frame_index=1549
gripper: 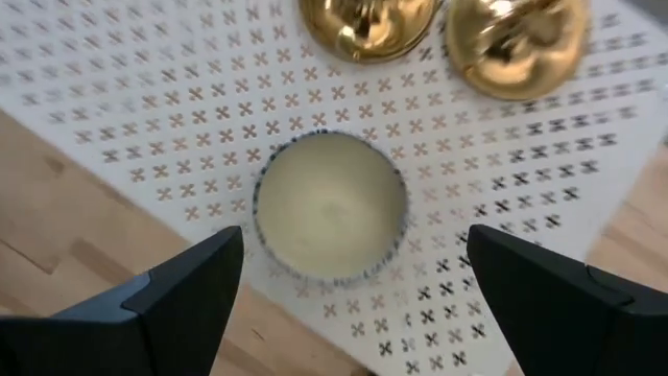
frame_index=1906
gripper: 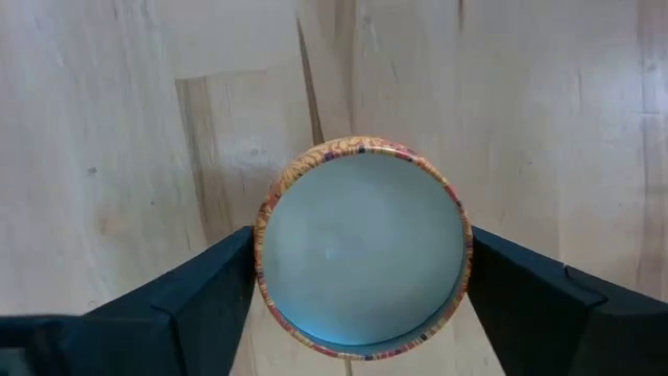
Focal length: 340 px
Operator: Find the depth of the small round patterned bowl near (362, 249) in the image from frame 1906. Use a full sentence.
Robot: The depth of the small round patterned bowl near (362, 249) in the image from frame 1906 is 9.7 cm.
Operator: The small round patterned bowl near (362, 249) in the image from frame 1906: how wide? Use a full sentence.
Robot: For the small round patterned bowl near (362, 249) in the image from frame 1906, the width is 6.1 cm.
